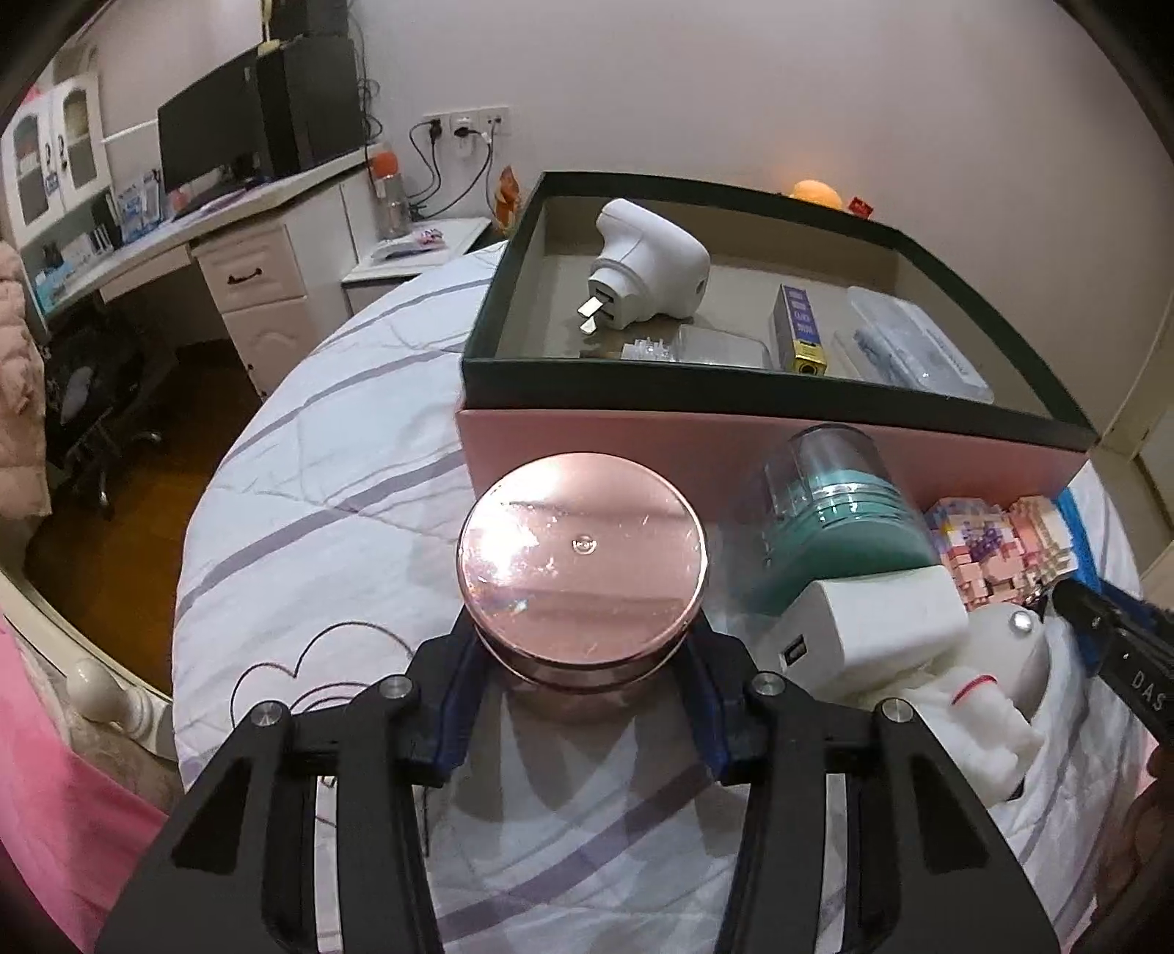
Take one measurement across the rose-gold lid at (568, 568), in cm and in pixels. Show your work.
Physical size ≈ 4.5 cm
Opposite edges: (458, 545), (700, 597)
Apparent size = √((700 - 458)² + (597 - 545)²) = 248 px
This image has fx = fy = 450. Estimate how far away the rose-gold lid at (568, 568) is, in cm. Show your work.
Distance from the camera = focal length · physical size / apparent size = 450 · 4.5 / 248 = 8.2 cm
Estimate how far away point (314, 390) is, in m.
0.182
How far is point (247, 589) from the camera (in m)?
0.117
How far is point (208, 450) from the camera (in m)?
1.153
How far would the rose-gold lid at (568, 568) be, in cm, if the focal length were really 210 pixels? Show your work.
Distance from the camera = focal length · physical size / apparent size = 210 · 4.5 / 248 = 3.8 cm
